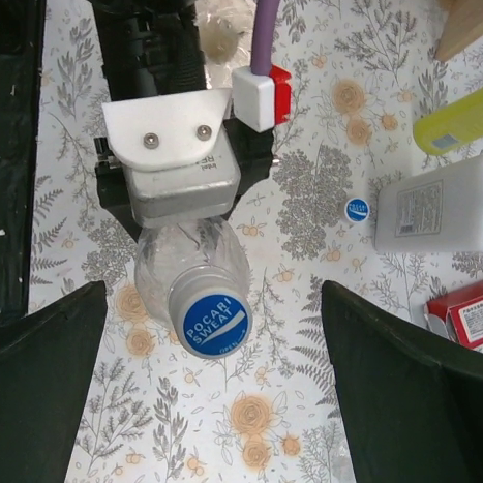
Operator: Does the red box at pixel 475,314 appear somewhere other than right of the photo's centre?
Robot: No.
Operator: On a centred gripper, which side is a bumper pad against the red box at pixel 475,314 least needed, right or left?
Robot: Left.
